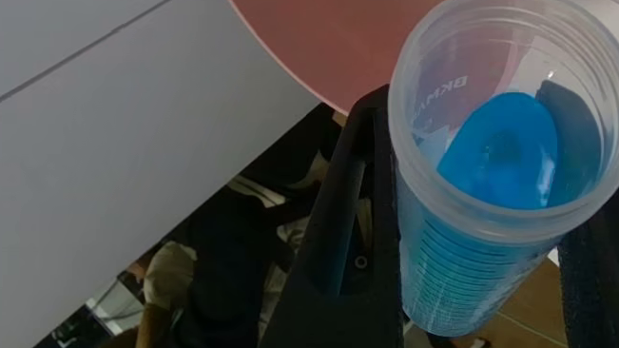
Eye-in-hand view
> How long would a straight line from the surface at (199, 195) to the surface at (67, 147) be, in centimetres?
29 cm.
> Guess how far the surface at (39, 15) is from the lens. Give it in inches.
13 in.
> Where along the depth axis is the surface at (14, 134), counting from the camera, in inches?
16 in.
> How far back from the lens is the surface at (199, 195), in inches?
29 in.
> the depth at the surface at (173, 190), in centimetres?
67 cm.
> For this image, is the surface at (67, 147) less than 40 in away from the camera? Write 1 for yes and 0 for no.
1
